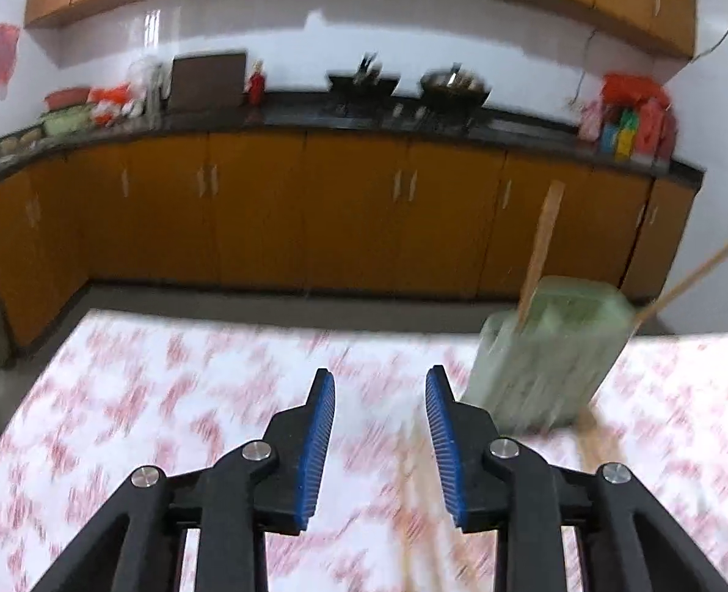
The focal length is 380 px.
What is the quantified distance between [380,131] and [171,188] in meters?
0.850

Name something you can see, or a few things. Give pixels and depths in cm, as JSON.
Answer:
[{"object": "floral tablecloth", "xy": [149, 393], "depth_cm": 34.8}, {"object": "pale green perforated utensil holder", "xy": [550, 354], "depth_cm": 26.9}]

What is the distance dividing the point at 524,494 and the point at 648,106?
2101 millimetres

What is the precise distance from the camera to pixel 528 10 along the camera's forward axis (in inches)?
54.60

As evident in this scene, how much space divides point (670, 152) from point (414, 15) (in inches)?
60.42

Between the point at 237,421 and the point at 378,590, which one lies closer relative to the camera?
the point at 378,590

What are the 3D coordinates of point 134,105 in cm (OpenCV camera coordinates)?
(-122.4, -98.4, 152.9)

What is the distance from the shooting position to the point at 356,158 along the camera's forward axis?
1308 millimetres

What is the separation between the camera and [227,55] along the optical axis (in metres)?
1.500

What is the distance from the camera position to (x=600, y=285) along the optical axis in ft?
5.314

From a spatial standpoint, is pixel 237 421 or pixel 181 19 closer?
pixel 237 421

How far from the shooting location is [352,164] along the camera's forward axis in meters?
1.322

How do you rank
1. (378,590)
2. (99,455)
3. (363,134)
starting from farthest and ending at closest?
(363,134) → (99,455) → (378,590)

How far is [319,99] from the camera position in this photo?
1.669 m

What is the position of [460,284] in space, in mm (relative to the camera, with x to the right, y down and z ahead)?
(425, -52, 1621)

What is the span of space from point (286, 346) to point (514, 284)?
142.5 centimetres

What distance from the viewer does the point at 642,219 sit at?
141.6 centimetres

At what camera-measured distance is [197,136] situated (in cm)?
122.9
